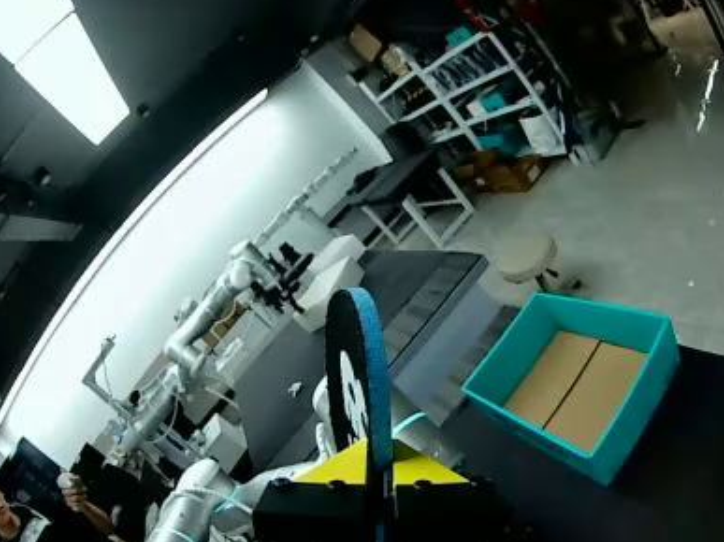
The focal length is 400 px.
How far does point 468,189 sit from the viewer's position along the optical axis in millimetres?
4156

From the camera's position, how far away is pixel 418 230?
438.3 cm

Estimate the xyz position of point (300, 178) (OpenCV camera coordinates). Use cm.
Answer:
(-75.8, -113.7, 469.4)

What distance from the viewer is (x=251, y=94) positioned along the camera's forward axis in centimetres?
438.8

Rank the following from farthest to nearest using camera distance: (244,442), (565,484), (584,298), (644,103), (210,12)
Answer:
(210,12) → (644,103) → (244,442) → (584,298) → (565,484)

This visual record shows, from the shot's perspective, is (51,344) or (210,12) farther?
(51,344)

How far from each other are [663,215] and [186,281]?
15.320ft

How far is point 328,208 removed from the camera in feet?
15.912

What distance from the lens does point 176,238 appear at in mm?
4307

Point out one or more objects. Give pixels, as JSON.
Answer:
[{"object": "insole", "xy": [358, 380]}]

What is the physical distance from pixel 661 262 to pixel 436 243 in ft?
7.300

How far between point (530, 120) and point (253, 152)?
3133mm

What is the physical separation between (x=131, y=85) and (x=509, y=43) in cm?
361.4

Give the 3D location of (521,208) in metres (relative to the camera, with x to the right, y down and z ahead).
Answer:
(1.377, -0.563, 3.209)

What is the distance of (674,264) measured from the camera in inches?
62.38

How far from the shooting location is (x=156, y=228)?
4.219m

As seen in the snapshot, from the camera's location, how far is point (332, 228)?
4.471m

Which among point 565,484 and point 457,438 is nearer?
point 565,484
